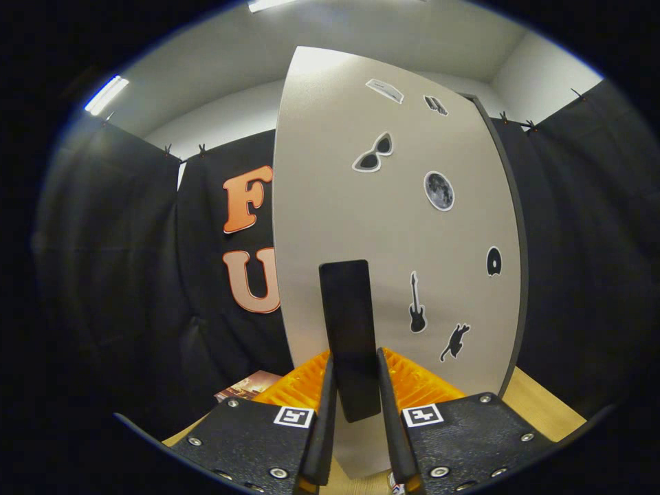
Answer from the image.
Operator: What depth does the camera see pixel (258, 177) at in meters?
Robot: 0.875 m
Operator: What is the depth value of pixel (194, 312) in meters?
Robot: 0.842 m
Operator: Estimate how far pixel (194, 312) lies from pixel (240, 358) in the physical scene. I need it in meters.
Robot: 0.311 m
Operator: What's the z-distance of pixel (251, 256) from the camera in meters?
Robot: 0.853 m
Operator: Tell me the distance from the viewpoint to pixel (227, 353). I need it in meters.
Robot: 0.843 m
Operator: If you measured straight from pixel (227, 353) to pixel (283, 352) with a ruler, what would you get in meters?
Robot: 0.292 m
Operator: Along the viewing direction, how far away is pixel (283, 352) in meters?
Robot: 0.811 m
